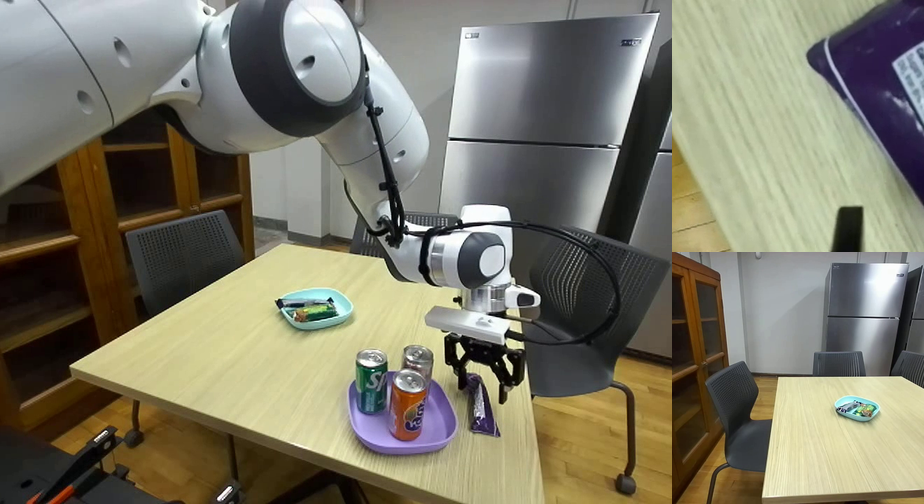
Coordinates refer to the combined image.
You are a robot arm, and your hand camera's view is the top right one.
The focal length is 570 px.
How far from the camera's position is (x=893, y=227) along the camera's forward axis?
7.58 inches

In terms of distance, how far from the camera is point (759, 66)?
19.8 centimetres

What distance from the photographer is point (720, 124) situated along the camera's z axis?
0.206 metres

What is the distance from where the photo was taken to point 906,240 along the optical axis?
19.1 centimetres

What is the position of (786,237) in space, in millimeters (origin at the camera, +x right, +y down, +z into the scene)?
(-4, 40, 206)

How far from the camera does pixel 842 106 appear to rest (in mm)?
191

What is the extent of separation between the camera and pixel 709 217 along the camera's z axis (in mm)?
1093

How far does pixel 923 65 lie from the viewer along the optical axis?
0.507ft

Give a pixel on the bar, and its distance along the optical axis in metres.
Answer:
[919,129], 0.155 metres

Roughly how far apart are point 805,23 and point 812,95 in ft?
0.076

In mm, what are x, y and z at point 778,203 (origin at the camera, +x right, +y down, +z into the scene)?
(-7, 28, 205)

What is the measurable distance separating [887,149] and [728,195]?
0.236 feet

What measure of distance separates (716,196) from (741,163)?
0.017 metres

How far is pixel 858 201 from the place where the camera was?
0.195m
